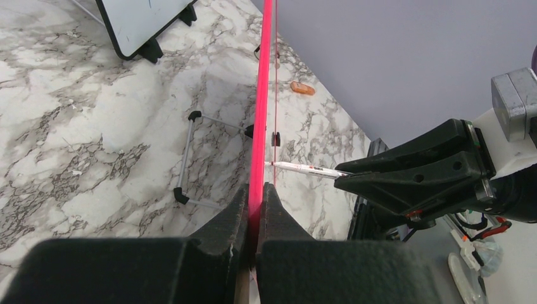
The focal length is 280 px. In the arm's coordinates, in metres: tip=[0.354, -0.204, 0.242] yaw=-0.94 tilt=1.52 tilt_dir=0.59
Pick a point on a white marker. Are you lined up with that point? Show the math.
White marker: at (325, 174)
Going straight down, the gripper lands at: (139, 272)
Offset right in the image: about 0.121 m
Offset up in the image: about 0.083 m
Image right, in the arm's axes = (cos(yaw), sin(yaw)) = (cos(-0.94), sin(-0.94)) = (0.590, -0.808)
Image up, in the arm's axes = (-sin(yaw), cos(yaw)) = (0.808, 0.590)
Move = offset right * image right + offset up * image up = 0.121 * (0.590, -0.808) + 0.083 * (0.808, 0.590) = (0.138, -0.049) m
Target = tip + move = (0.354, -0.204) + (0.138, -0.049) = (0.492, -0.253) m
Distance to move = sqrt(0.138^2 + (-0.049)^2) = 0.146 m
Lined up (within 0.02 m)? 0.146 >= 0.02, so no
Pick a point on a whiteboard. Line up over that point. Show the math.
Whiteboard: at (137, 18)
Going straight down, the gripper lands at: (139, 272)
Offset right in the image: about -0.107 m
Offset up in the image: about 0.312 m
Image right, in the arm's axes = (cos(yaw), sin(yaw)) = (cos(-0.94), sin(-0.94)) = (0.590, -0.808)
Image up, in the arm's axes = (-sin(yaw), cos(yaw)) = (0.808, 0.590)
Move = offset right * image right + offset up * image up = -0.107 * (0.590, -0.808) + 0.312 * (0.808, 0.590) = (0.189, 0.271) m
Target = tip + move = (0.354, -0.204) + (0.189, 0.271) = (0.543, 0.067) m
Distance to move = sqrt(0.189^2 + 0.271^2) = 0.330 m
Lined up to begin with (within 0.02 m)? 0.330 >= 0.02, so no
